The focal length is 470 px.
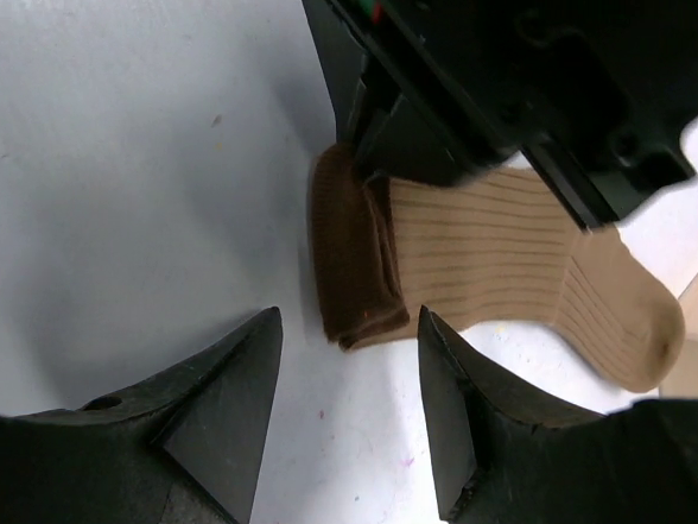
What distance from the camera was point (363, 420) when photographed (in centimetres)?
18.8

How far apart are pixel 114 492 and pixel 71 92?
0.340 ft

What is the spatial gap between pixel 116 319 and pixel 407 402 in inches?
4.80

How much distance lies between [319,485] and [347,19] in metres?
0.161

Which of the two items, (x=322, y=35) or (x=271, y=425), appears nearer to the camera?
(x=322, y=35)

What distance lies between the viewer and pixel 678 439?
0.105 ft

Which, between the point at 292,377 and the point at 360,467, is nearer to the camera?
the point at 292,377

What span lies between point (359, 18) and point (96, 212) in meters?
0.088

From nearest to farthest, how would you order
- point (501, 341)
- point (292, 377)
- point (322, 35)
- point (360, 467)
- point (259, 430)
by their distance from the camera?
point (322, 35), point (259, 430), point (292, 377), point (360, 467), point (501, 341)

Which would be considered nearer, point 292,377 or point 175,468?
point 175,468

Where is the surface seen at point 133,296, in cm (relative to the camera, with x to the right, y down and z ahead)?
(-6.1, 1.0, 13.4)

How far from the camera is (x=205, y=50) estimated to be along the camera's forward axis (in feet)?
0.450

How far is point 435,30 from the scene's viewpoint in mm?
67

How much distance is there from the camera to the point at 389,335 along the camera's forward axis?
0.181m

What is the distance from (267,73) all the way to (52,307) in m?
0.092

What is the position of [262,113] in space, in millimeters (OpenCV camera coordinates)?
(-27, -47, 149)

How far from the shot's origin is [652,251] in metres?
0.324

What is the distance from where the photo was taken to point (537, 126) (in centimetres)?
6.7

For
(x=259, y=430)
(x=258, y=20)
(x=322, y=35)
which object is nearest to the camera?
(x=322, y=35)

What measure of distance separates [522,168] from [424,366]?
0.438 ft

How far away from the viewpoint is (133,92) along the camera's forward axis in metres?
0.128

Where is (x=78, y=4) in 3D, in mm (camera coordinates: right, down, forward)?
(-68, -65, 119)

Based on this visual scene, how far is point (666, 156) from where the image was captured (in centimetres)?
6.3
